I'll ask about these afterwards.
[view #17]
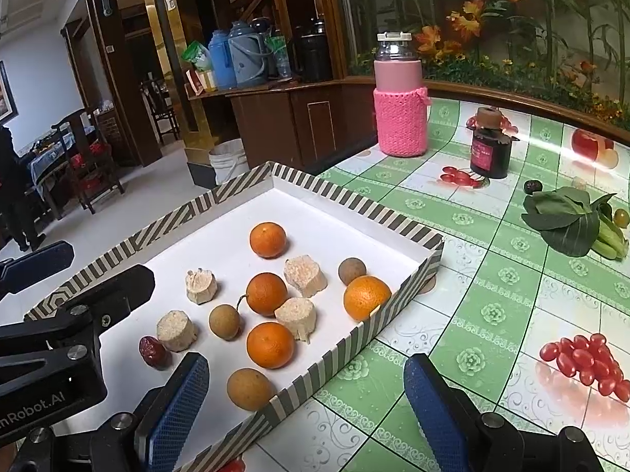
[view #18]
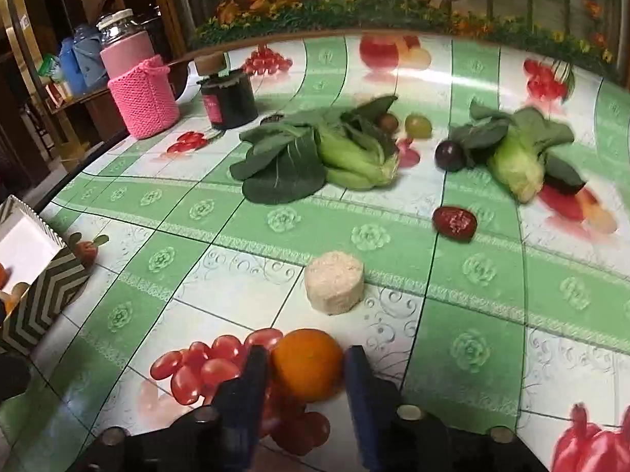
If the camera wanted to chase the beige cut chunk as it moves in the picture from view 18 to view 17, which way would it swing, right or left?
left

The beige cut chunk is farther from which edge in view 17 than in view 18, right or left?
right

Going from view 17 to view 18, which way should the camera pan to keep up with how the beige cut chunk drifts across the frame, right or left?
right

